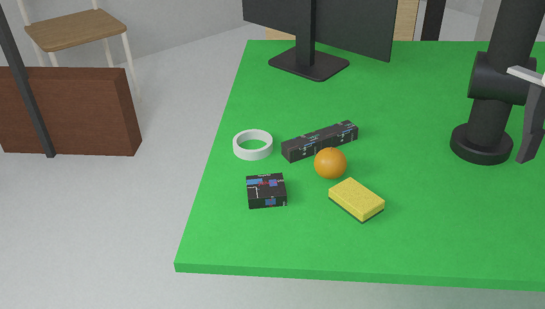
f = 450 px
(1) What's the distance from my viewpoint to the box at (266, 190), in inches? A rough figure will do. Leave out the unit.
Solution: 36
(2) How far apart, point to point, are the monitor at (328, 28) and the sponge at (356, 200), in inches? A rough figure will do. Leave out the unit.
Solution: 25
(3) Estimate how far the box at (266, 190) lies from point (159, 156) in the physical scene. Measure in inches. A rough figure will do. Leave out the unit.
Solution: 57
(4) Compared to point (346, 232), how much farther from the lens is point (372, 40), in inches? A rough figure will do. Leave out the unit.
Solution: 15
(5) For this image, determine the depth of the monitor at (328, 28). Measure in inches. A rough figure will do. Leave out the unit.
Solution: 52
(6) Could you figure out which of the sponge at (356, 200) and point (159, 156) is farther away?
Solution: point (159, 156)
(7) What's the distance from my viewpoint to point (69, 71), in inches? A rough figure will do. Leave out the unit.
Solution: 82
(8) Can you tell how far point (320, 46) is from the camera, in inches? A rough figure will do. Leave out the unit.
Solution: 60
